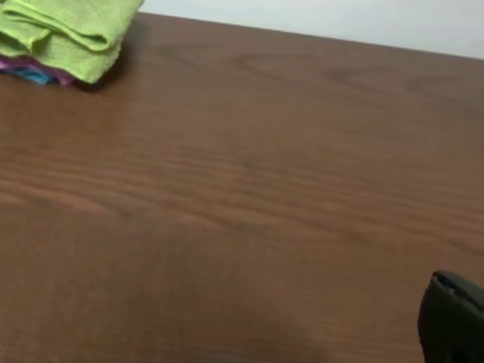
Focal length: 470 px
From the end effector fingertips to the green cloth at pixel column 60, row 9 it is 35.9cm.
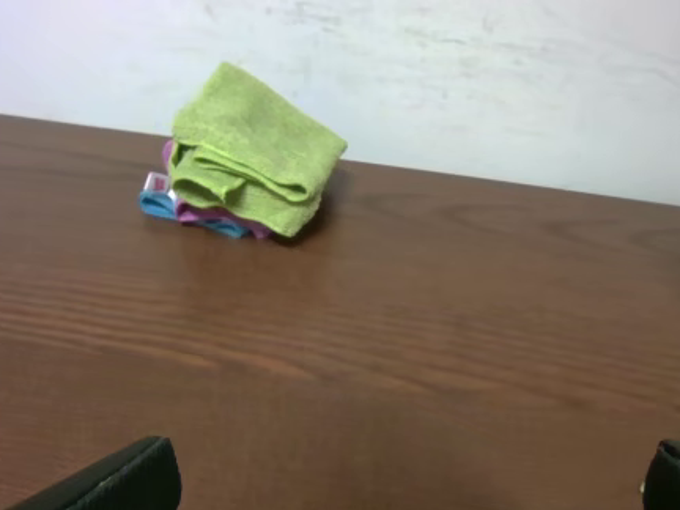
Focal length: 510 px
From the end effector fingertips to the green cloth at pixel column 255, row 156 it is 35.9cm.
